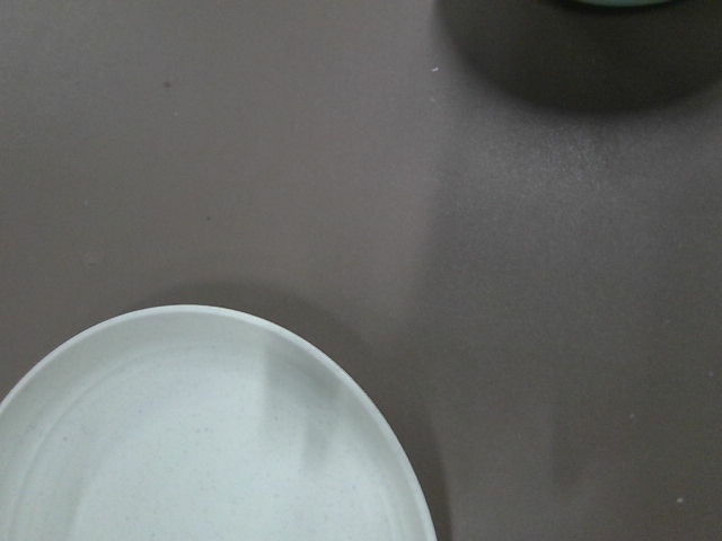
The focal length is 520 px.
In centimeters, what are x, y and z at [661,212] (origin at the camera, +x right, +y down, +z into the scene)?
(11.1, -2.1, 19.4)

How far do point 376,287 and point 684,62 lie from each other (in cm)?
14.9

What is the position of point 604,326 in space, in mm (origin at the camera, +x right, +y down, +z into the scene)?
(89, 21, 191)

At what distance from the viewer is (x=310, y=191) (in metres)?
0.228

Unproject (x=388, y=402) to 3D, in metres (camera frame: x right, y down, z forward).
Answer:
(0.010, 0.053, 0.204)

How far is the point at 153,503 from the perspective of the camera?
0.216 m

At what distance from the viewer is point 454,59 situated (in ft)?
0.736

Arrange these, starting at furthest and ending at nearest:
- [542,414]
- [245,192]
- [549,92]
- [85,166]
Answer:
1. [85,166]
2. [245,192]
3. [549,92]
4. [542,414]

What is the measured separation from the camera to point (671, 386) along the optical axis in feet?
0.600

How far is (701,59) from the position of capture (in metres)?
0.201

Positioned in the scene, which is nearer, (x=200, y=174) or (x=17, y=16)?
(x=200, y=174)

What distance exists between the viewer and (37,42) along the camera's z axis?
282mm

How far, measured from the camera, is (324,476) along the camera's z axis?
202 mm

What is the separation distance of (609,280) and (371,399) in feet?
0.331

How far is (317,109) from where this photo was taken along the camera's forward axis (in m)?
0.235

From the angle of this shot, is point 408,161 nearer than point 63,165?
Yes

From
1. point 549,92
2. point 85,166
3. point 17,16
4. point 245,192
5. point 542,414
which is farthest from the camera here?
point 17,16

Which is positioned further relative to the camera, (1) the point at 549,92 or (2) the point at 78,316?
(2) the point at 78,316

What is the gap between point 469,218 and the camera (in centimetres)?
21.0

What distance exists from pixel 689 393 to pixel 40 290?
0.923ft

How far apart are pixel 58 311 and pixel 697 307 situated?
0.272m

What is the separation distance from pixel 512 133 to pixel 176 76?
0.164m

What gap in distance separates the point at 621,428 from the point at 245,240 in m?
0.166
